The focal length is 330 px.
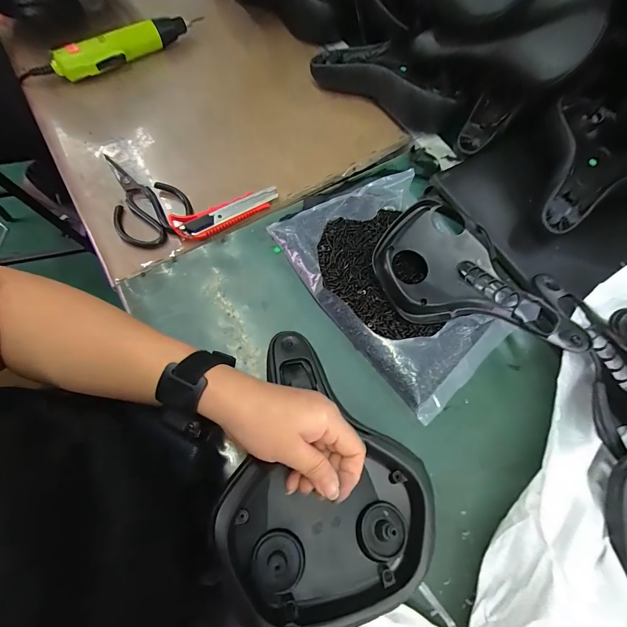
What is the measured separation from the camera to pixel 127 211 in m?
0.45

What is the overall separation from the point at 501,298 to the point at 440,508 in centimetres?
24.3

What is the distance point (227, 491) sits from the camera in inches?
10.49

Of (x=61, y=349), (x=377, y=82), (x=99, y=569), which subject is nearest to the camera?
(x=61, y=349)

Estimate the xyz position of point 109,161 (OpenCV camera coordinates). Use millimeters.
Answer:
(-289, -215, 466)

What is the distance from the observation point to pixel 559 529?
28.1 cm

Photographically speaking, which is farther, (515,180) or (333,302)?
(515,180)

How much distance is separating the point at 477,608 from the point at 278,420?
0.844ft

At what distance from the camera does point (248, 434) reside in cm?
24.4

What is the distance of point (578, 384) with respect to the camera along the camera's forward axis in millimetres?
369

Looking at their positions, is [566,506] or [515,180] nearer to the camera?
[566,506]

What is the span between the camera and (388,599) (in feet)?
0.84

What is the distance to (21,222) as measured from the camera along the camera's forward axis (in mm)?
1153

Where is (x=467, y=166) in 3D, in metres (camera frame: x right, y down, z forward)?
(0.234, -0.224, 0.502)

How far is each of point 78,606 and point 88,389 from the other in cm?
17.5

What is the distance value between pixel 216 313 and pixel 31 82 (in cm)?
48.1

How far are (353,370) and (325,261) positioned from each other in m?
0.14

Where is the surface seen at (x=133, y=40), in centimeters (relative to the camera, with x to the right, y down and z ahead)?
(-28.3, -42.9, 51.8)

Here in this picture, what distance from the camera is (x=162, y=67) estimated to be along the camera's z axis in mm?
562

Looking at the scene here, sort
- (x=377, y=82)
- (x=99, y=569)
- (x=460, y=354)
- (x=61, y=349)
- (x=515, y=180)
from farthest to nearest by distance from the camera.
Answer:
(x=377, y=82)
(x=515, y=180)
(x=460, y=354)
(x=99, y=569)
(x=61, y=349)

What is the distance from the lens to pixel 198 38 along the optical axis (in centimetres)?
56.8

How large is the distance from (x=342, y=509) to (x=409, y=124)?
0.56 m

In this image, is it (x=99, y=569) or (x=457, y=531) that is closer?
(x=99, y=569)
